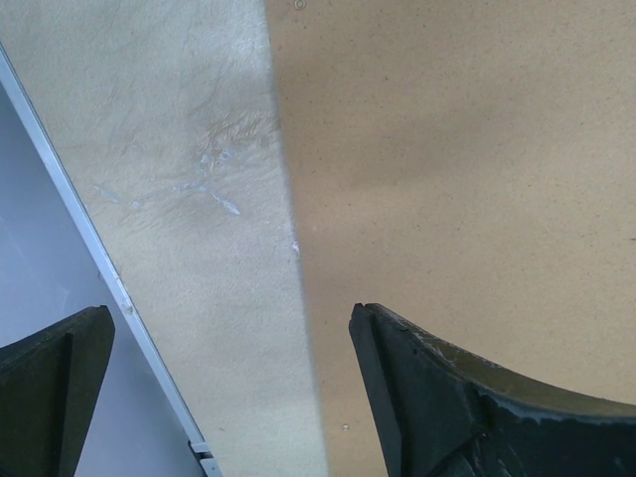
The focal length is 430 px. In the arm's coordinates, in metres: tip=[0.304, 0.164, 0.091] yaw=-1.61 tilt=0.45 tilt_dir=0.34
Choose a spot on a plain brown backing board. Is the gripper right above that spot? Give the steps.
Plain brown backing board: at (477, 111)
Going straight down, the gripper lands at: (267, 231)
Offset right in the picture ≈ 0.089 m
Offset up in the picture ≈ 0.062 m
Picture right, in the arm's axes = (cos(yaw), sin(yaw)) = (cos(-1.61), sin(-1.61)) = (-0.039, -0.999)
Picture up, in the arm's axes = (-sin(yaw), cos(yaw)) = (0.999, -0.039)
Move = offset right × picture right + offset up × picture up = 0.089 × (-0.039, -0.999) + 0.062 × (0.999, -0.039) = (0.058, -0.091) m
Goal = tip + move = (0.304, 0.164) + (0.058, -0.091) = (0.362, 0.073) m
Distance to move = √(0.058² + (-0.091)²) = 0.108 m
Lined up (within 0.02 m)? 0.108 ≥ 0.02, so no
